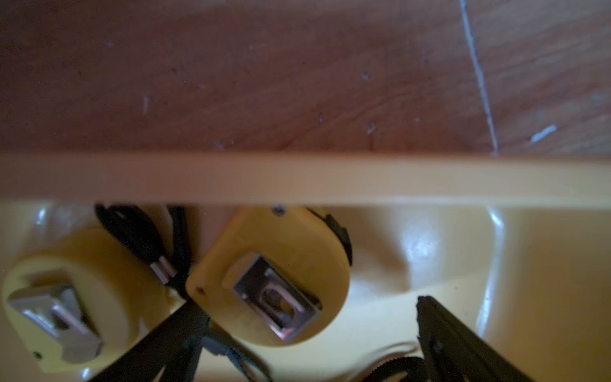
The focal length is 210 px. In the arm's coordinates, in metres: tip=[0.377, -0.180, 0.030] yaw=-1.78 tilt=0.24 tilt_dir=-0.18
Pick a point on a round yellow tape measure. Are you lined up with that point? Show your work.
Round yellow tape measure: at (319, 265)
Spot straight below the gripper: (307, 307)
Error right in the picture ≈ 0.004 m
Error up in the picture ≈ 0.025 m
Picture right, in the arm's axes = (cos(yaw), sin(yaw)) = (cos(-1.78), sin(-1.78)) = (-0.208, -0.978)
Picture up, in the arm's axes = (-sin(yaw), cos(yaw)) = (0.978, -0.208)
Move = error right × picture right + error up × picture up = 0.004 × (-0.208, -0.978) + 0.025 × (0.978, -0.208) = (0.024, -0.009) m
New position = tip + move = (0.377, -0.180) + (0.024, -0.009) = (0.401, -0.189) m
Length of the move = √(0.024² + (-0.009)²) = 0.026 m
Lined up (within 0.02 m)? 0.026 ≥ 0.02, so no
